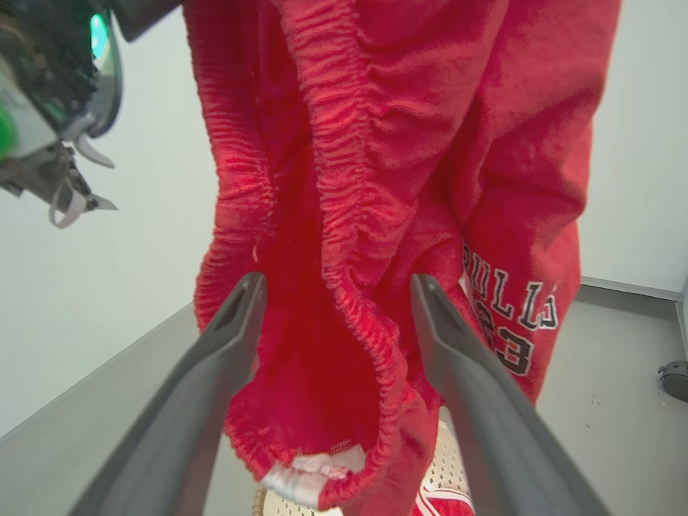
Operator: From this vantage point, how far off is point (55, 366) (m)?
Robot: ~0.635 metres
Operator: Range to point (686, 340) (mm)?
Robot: ~599 millimetres
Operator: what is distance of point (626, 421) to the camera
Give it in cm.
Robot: ~56.4 centimetres
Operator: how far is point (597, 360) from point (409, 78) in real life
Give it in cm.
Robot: ~75.3 centimetres
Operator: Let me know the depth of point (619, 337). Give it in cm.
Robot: ~70.1 centimetres
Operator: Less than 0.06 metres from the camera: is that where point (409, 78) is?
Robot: No
